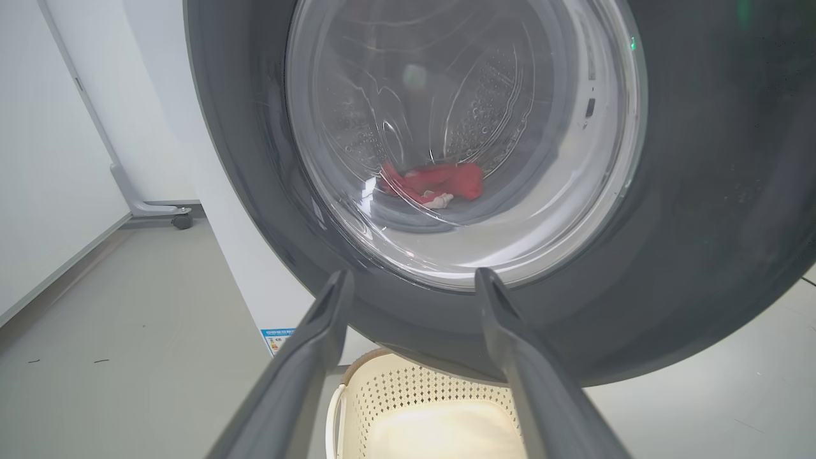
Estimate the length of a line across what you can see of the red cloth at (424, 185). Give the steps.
Physical size ≈ 14.4 cm
Endpoints: (379, 186), (482, 185)
Size in the image = √((482 - 379)² + (186 - 185)²) = 103 px
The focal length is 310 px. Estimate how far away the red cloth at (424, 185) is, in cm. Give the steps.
Depth = focal length × physical size / size in the image = 310 × 14.4 / 103 = 43.3 cm
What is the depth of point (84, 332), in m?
0.635
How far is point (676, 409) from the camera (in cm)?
48.1
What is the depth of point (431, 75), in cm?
37.7
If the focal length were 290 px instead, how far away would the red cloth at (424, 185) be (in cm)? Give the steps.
Depth = focal length × physical size / size in the image = 290 × 14.4 / 103 = 40.5 cm
